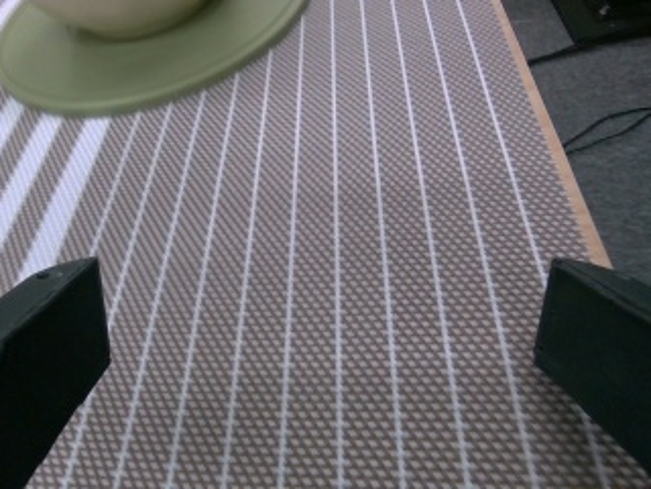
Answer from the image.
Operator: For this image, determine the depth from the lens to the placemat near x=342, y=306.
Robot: 11.6 cm or so.
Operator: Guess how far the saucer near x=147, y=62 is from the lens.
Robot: Estimated at 17.9 cm.
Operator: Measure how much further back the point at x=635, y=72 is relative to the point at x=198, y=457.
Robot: Estimated 100.3 cm.
